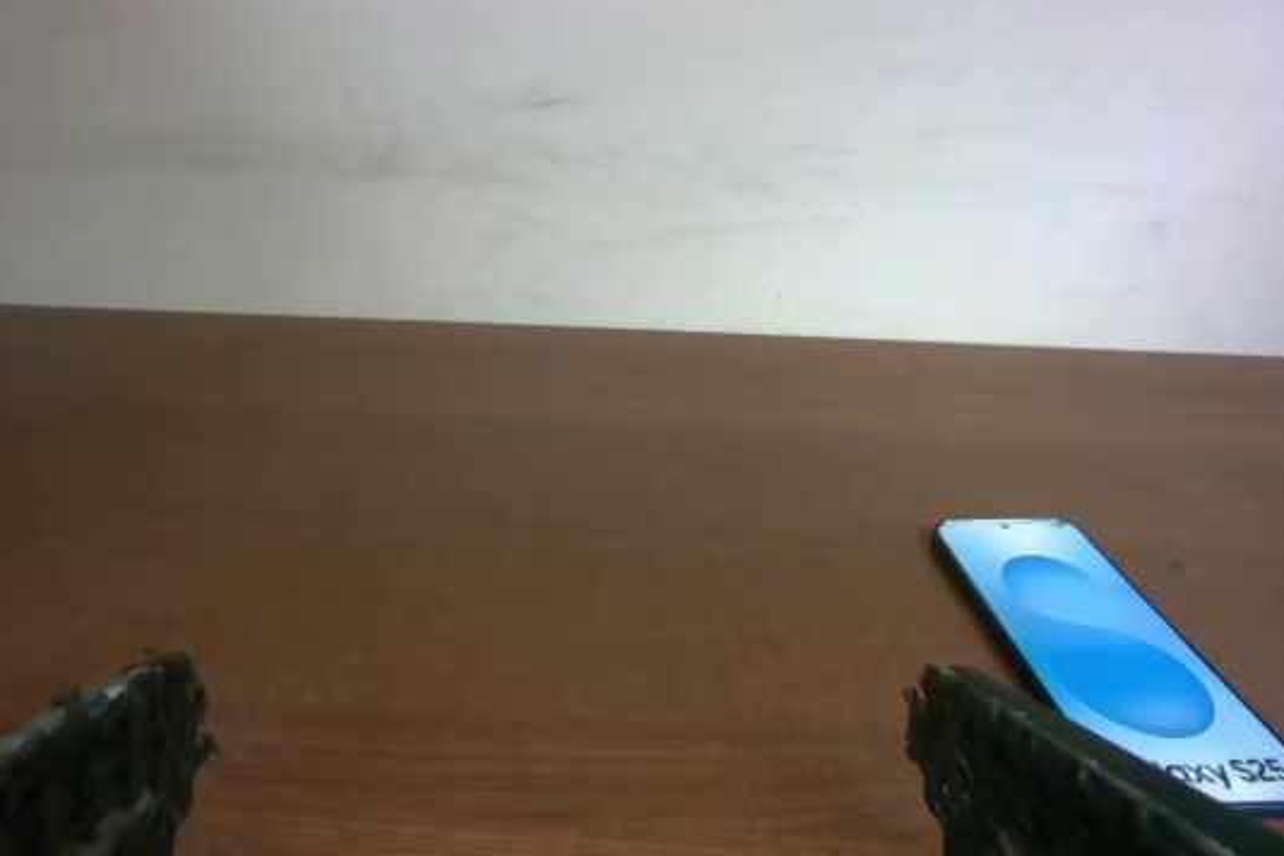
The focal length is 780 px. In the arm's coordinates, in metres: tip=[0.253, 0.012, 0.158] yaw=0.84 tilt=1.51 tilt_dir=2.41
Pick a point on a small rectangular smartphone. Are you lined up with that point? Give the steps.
Small rectangular smartphone: pixel (1102, 655)
Going straight down, the gripper lands: below the image
Offset right in the image ≈ 0.225 m
Offset up in the image ≈ 0.170 m
Image right, in the arm's axes = (cos(yaw), sin(yaw)) = (cos(0.84), sin(0.84)) = (0.667, 0.745)
Image up, in the arm's axes = (-sin(yaw), cos(yaw)) = (-0.745, 0.667)
Move = offset right × image right + offset up × image up = 0.225 × (0.667, 0.745) + 0.170 × (-0.745, 0.667) = (0.023, 0.281) m
New position = tip + move = (0.253, 0.012) + (0.023, 0.281) = (0.276, 0.293) m
Distance to move = √(0.023² + 0.281²) = 0.282 m
Lined up (within 0.02 m)? 0.282 ≥ 0.02, so no
